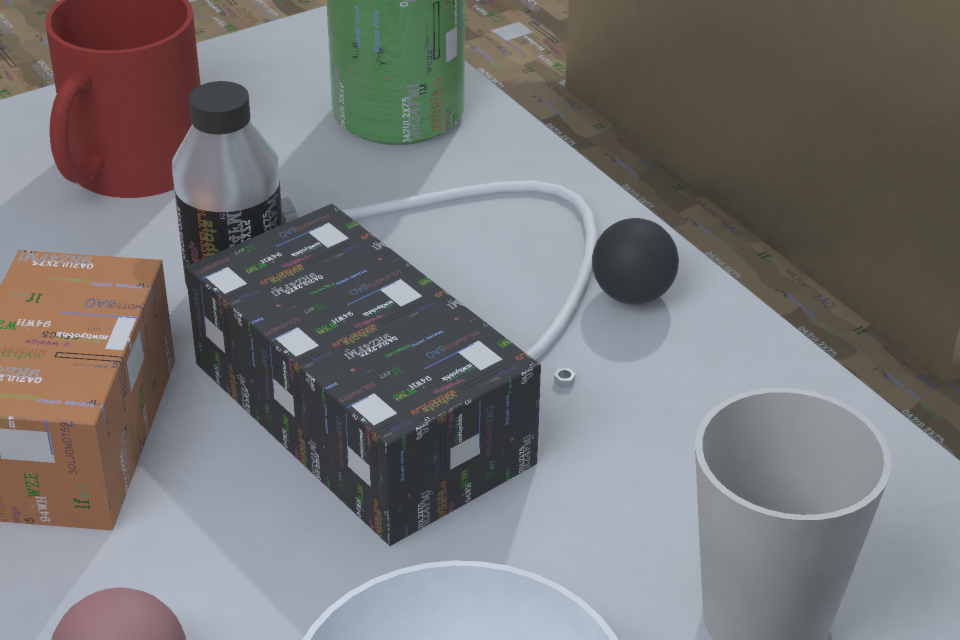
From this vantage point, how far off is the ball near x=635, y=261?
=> 94.3 centimeters.
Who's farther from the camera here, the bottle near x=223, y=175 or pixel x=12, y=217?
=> Pixel x=12, y=217.
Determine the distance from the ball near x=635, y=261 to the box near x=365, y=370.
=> 18.5 centimeters.
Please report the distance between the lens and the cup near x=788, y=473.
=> 78.4 centimeters.
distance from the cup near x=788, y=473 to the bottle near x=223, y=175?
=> 32.1 centimeters.
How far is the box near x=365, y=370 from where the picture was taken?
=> 82.8 centimeters.
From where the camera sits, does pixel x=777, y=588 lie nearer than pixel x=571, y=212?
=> Yes.
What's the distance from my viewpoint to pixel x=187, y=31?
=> 101.6 centimeters.
